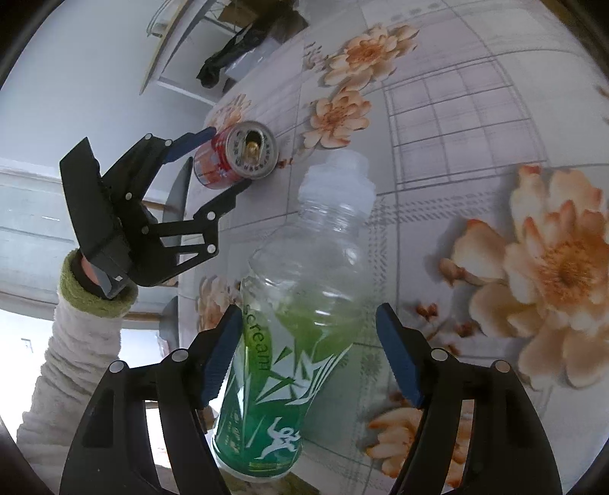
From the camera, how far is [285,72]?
0.239 meters

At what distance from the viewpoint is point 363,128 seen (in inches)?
6.41

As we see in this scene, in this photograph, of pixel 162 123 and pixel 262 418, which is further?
pixel 162 123

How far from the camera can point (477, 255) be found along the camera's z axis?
10.7 centimetres

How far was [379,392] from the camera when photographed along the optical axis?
0.135 m

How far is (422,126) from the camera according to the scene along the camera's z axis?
0.132 m

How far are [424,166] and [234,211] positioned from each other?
0.196m

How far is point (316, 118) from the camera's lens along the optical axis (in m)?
0.184

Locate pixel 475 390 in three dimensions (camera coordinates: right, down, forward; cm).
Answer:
(6.1, 5.1, 5.9)

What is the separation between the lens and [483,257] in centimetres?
10.5

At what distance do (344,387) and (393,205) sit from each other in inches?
5.30

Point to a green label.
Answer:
(299, 320)

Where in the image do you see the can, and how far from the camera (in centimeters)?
(236, 156), 18.6 centimeters

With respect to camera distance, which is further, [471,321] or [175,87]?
[175,87]

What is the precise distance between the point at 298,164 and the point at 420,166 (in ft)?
0.325

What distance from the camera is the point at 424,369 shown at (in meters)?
0.072

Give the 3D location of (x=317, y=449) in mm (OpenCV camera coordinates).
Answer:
(6, 178, 156)

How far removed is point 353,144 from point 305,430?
248 mm

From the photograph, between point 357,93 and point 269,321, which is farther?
point 357,93
